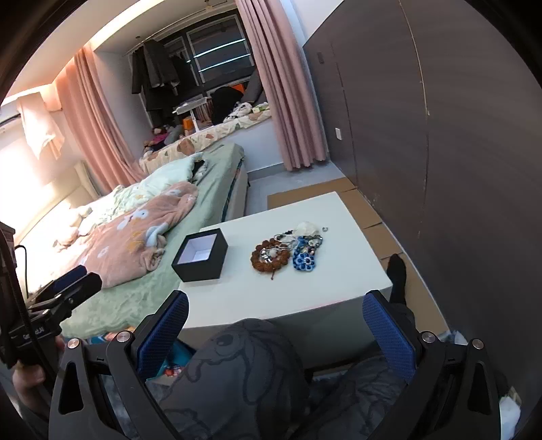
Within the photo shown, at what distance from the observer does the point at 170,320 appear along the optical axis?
0.274ft

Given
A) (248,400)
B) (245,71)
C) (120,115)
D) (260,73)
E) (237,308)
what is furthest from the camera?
(245,71)

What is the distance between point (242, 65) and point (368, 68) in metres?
2.255

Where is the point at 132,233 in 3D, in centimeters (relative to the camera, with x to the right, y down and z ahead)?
(-49.9, 0.3, 61.3)

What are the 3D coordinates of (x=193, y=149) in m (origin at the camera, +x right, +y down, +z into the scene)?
(-0.788, -0.819, 1.833)

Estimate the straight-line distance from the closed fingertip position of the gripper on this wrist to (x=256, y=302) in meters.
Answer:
0.261

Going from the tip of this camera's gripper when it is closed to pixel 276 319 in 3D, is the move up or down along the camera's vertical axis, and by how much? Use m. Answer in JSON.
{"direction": "down", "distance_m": 0.110}

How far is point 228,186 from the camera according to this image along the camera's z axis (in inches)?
46.44

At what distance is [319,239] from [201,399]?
1.243ft

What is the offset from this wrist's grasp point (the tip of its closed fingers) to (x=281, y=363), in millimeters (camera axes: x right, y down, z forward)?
(8, 137, 110)

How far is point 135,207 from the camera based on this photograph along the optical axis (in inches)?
40.09

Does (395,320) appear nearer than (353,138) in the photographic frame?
Yes

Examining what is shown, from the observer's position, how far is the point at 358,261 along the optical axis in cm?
37.1

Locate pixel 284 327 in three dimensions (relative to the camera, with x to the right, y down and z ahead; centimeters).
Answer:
(1.8, 16.9, 34.6)

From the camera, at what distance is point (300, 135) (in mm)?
1687

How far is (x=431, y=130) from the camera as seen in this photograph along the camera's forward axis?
0.452 metres

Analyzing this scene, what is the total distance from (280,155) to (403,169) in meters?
1.426

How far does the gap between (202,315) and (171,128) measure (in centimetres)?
281.2

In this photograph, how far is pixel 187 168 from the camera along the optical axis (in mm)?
1078

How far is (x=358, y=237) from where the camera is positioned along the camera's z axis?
0.423 m

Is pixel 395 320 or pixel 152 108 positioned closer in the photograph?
pixel 395 320

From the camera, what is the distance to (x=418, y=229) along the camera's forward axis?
709mm

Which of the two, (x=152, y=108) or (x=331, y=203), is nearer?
(x=331, y=203)

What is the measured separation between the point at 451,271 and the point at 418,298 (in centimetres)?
20.3

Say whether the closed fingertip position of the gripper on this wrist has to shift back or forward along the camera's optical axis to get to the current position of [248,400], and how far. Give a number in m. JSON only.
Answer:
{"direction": "forward", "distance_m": 0.052}

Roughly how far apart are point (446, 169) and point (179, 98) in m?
3.037

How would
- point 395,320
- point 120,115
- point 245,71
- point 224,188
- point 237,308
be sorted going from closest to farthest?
point 395,320
point 237,308
point 224,188
point 120,115
point 245,71
